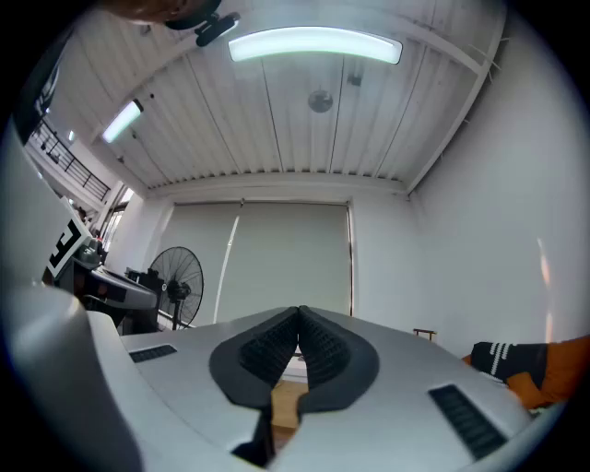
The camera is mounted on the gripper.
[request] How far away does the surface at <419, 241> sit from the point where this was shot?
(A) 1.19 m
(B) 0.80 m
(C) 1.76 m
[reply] C
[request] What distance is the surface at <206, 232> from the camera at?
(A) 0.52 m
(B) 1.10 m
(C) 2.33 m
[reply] C
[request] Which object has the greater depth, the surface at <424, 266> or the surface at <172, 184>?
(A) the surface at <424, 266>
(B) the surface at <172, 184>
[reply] B
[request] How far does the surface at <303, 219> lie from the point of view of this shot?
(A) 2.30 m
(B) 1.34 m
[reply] A
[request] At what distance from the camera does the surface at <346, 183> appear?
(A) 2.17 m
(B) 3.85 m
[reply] A
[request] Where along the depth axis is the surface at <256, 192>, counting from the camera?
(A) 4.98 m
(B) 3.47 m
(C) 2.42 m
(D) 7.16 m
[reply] C
